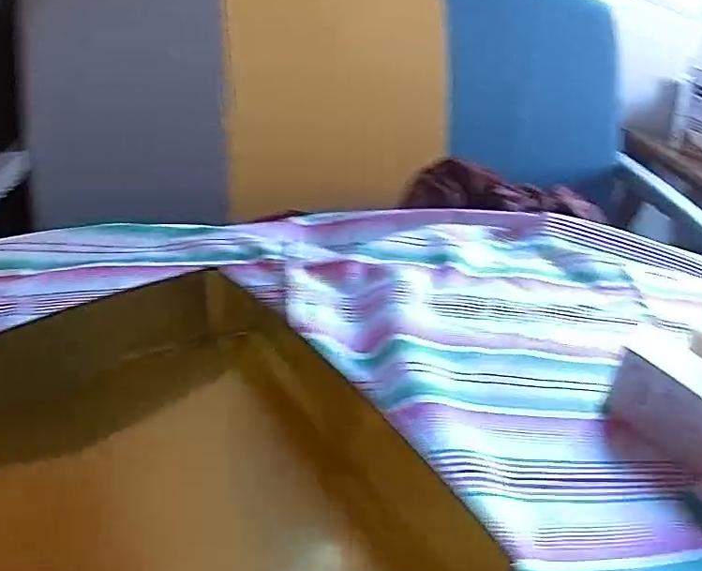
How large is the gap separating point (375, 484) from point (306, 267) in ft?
0.800

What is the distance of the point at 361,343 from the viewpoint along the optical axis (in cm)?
40.4

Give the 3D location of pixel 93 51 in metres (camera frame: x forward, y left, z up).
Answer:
(0.903, 0.423, 0.447)

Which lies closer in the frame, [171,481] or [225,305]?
[171,481]

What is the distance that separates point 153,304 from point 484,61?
853 millimetres

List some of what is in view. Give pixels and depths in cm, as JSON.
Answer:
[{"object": "striped cloth", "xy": [435, 367], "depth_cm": 37.0}]

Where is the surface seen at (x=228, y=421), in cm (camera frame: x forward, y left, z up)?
(31.4, 6.9, -7.7)

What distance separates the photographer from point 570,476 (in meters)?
0.303

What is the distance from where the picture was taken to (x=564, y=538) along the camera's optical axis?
0.858ft

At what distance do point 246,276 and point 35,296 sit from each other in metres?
0.180

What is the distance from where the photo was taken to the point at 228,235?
1.705 ft

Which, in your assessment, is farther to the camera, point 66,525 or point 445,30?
point 445,30

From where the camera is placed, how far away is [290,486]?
27.5 cm

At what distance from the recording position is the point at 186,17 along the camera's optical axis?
2.983 feet

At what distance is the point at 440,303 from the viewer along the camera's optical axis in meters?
0.451

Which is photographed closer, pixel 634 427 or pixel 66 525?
pixel 66 525

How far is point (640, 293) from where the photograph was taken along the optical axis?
1.718ft

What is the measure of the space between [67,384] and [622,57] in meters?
1.471
